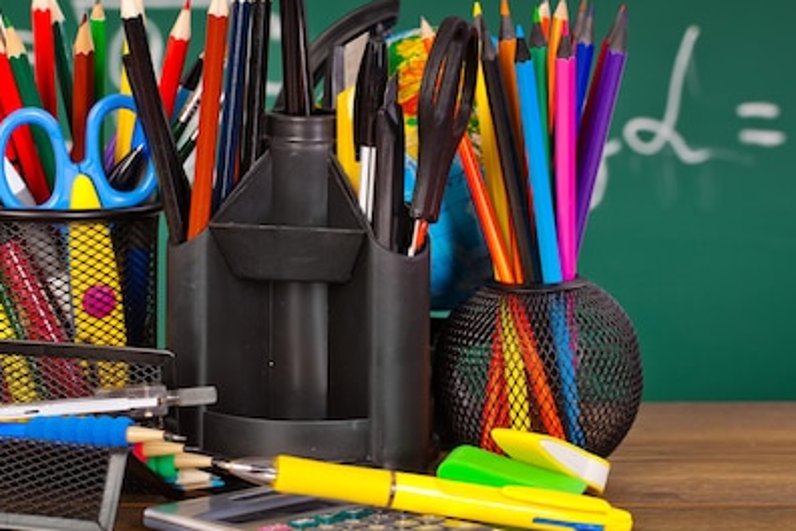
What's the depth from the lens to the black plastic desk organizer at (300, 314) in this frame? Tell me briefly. Estimated at 99.1 centimeters.
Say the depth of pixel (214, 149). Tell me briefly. Close to 98.6 centimeters.
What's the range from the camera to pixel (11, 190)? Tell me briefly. Somewhere near 101.4 centimeters.
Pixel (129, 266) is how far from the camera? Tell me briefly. About 102.3 centimeters.
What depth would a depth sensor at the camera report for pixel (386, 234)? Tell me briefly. I'd say 97.3 centimeters.
